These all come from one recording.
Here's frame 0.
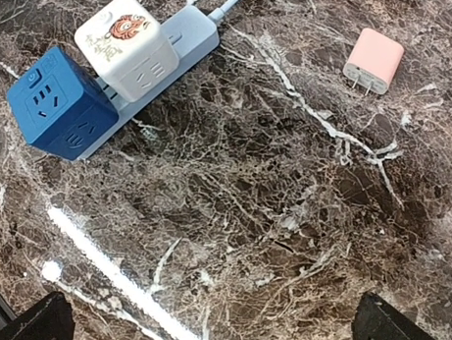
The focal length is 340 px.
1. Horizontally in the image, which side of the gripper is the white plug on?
Left
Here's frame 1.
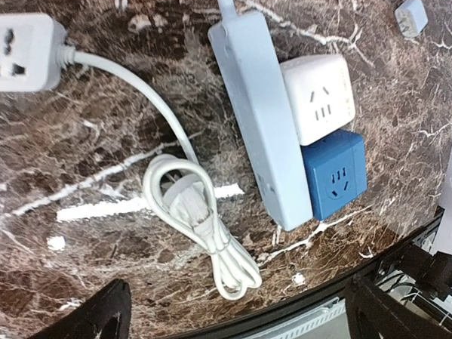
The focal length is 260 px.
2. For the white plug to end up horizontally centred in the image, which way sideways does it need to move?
Left
